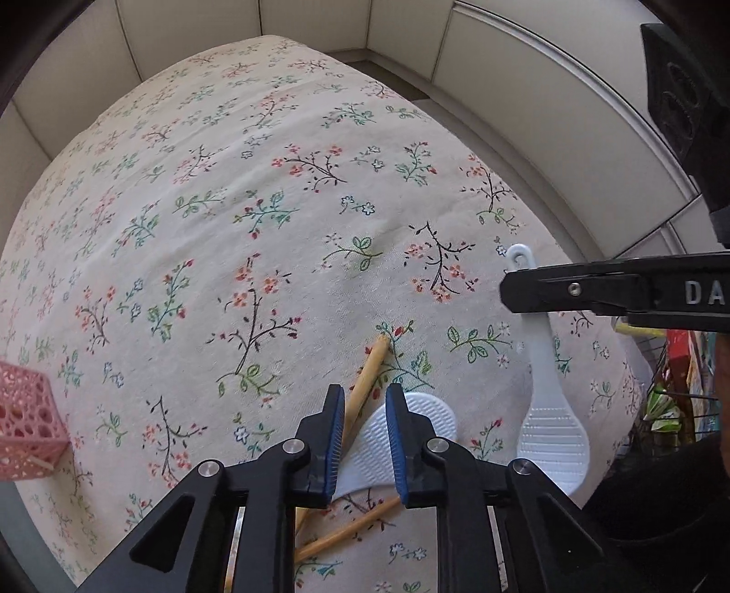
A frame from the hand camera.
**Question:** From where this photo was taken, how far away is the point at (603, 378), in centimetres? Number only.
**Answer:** 16.2

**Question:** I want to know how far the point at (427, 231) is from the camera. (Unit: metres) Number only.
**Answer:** 0.178

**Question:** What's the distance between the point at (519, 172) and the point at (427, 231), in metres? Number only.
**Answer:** 0.712

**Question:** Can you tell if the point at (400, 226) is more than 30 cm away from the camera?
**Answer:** Nope

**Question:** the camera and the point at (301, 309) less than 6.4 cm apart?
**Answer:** Nope

